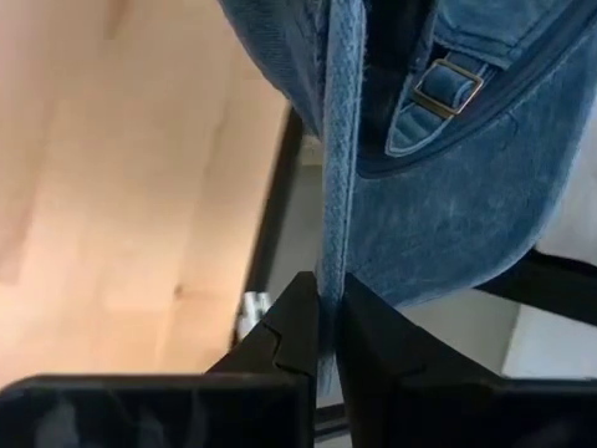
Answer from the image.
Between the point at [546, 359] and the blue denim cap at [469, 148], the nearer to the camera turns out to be the blue denim cap at [469, 148].
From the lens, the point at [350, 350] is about 7.8 cm away.
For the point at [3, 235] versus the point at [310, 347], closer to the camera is the point at [310, 347].
